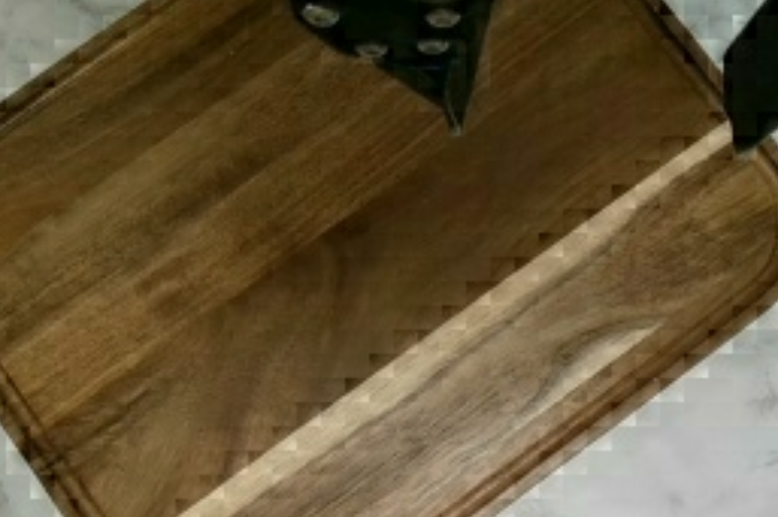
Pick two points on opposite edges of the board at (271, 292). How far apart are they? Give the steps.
Real span ~ 39.3 cm
Opposite edges: (32, 464), (665, 12)
Span in the image = sqrt((665 - 32)**2 + (464 - 12)**2) = 778 px
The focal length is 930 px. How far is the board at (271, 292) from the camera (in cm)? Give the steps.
Depth = focal length * real span / span in the image = 930 * 39.3 / 778 = 47.0 cm
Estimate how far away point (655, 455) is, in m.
0.47
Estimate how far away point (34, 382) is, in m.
0.46
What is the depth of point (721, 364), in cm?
47.6
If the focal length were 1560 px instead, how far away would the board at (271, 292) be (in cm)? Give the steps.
Depth = focal length * real span / span in the image = 1560 * 39.3 / 778 = 78.8 cm
